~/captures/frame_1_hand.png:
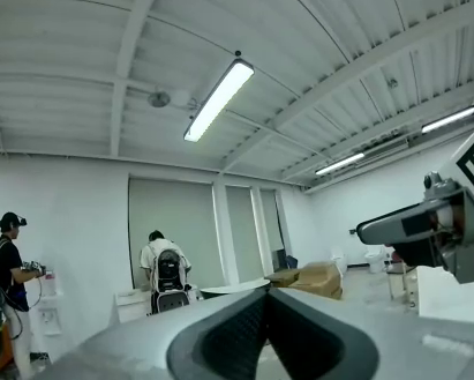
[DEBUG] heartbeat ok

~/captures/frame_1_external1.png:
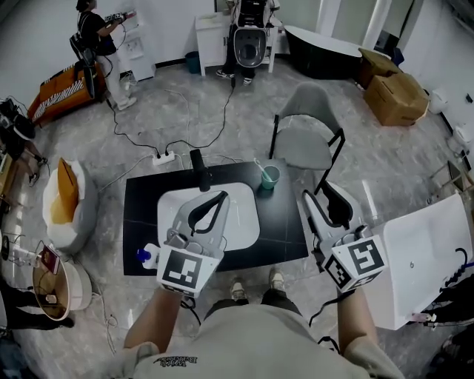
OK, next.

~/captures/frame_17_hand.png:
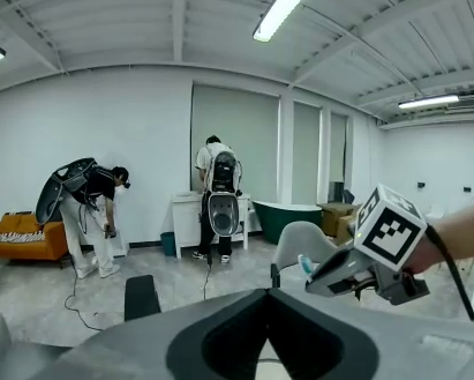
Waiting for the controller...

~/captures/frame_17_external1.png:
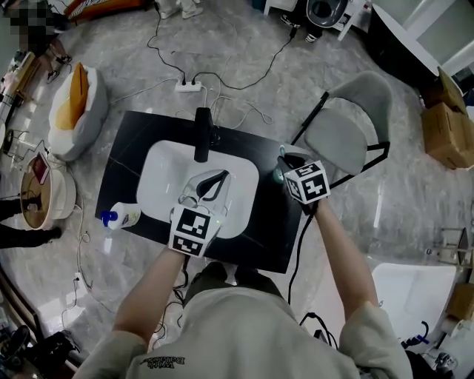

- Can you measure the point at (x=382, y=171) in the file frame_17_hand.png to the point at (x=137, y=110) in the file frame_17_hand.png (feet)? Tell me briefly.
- My estimate is 17.3 feet.
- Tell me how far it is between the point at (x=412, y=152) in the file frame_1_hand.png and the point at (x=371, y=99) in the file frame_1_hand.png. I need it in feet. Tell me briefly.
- 6.7 feet or so.
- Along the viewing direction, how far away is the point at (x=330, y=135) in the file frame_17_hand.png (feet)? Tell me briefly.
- Estimated at 10.1 feet.
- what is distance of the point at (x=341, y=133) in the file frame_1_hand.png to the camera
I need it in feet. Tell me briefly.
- 8.8 feet from the camera.
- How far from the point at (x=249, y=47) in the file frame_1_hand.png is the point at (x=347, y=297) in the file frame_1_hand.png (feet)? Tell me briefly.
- 11.5 feet
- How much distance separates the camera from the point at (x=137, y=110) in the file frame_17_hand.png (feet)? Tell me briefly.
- Approximately 7.3 feet.
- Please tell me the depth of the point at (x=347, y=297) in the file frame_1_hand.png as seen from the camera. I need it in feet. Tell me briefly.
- It's 7.1 feet away.
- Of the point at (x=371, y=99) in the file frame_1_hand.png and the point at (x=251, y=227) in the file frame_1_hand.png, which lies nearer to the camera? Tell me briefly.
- The point at (x=371, y=99) in the file frame_1_hand.png, it seems.
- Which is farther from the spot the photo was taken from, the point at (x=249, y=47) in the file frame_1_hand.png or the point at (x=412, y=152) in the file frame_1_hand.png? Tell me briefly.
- The point at (x=412, y=152) in the file frame_1_hand.png is further.
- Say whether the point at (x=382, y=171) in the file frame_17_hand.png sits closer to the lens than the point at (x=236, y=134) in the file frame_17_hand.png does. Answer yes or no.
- No
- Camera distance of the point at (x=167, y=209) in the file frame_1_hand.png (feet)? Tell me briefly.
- Looks like 9.2 feet.
